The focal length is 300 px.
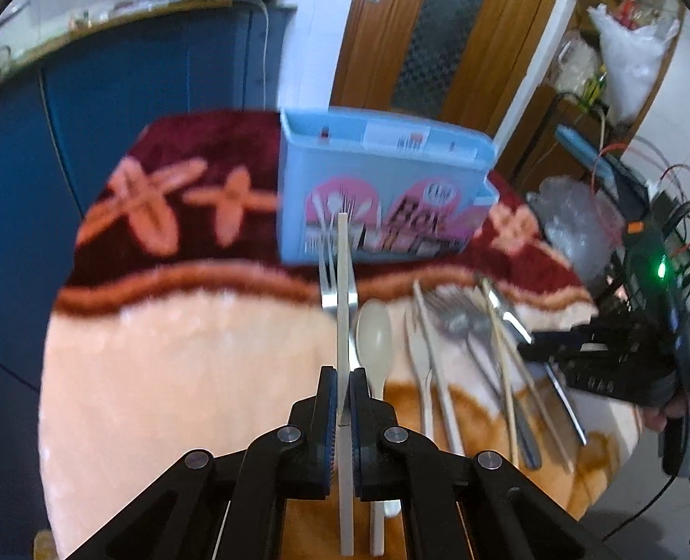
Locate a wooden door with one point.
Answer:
(449,40)

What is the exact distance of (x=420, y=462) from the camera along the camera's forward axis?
6.4cm

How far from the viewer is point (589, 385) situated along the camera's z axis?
0.133 metres

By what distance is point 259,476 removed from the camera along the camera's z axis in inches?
2.27

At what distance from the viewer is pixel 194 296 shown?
195 millimetres

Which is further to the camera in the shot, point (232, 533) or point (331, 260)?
point (331, 260)

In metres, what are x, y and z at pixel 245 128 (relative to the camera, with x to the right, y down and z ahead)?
(-0.137, -0.210, 0.360)

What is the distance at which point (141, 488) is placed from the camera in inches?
4.34

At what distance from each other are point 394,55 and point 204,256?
1345mm

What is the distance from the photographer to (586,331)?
188 mm

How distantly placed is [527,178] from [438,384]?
85.3 cm

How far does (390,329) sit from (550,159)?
822 millimetres

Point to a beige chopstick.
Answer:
(343,316)

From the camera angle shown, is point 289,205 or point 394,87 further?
point 394,87

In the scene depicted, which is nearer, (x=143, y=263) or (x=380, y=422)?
(x=380, y=422)

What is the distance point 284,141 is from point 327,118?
52mm

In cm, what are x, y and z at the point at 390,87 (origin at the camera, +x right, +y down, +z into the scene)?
(21.1, -91.3, 119.3)

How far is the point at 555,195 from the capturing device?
517 millimetres

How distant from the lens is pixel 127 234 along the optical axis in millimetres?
216
